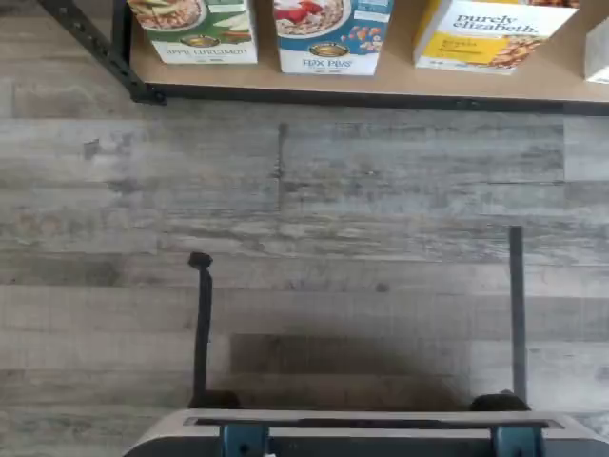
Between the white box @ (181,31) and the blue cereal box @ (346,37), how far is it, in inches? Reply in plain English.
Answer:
Straight-line distance, the blue cereal box @ (346,37) to the white box @ (181,31): 7.6 inches.
